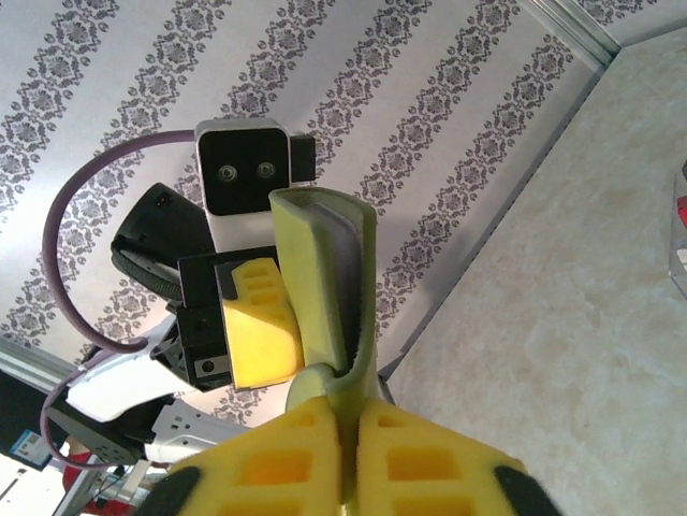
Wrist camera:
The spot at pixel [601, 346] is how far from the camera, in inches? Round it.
17 in
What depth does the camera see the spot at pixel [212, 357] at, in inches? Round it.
8 in
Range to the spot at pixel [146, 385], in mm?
388 mm
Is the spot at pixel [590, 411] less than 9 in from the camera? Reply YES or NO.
NO
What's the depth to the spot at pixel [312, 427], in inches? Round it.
3 in
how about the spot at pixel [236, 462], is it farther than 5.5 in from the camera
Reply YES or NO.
NO
